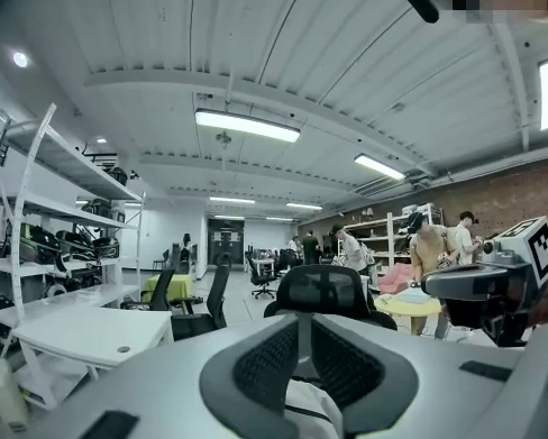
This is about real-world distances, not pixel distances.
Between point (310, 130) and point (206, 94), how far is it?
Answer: ~1.49 metres.
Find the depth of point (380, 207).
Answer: ~4.14 metres.
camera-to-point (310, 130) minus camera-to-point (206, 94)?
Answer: ~0.59 metres.
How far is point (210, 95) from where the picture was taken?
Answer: ~1.78 metres.
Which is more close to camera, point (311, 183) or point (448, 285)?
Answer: Point (448, 285).
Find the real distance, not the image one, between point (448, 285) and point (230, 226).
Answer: ~5.67 metres.
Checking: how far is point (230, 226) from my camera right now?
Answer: ~5.56 metres.
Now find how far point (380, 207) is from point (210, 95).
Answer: ~4.55 metres.
